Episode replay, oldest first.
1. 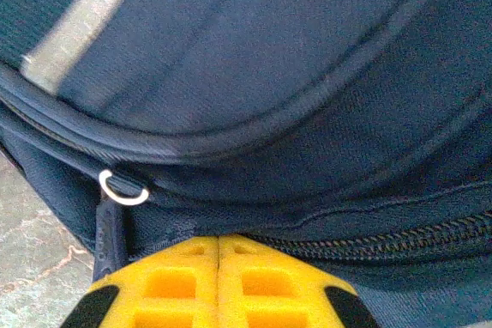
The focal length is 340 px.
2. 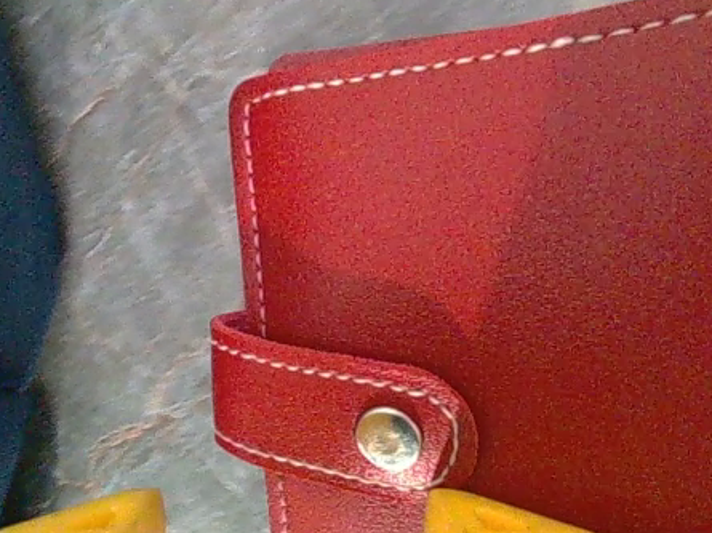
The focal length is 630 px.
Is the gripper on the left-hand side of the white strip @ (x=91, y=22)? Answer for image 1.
No.

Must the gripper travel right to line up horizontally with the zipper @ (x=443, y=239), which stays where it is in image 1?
Yes.

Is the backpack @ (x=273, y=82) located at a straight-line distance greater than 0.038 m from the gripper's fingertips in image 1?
Yes.

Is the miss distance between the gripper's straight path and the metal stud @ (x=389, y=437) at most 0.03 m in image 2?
Yes.

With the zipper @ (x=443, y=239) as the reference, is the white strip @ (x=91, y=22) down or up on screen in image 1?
up

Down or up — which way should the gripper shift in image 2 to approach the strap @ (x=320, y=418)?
up

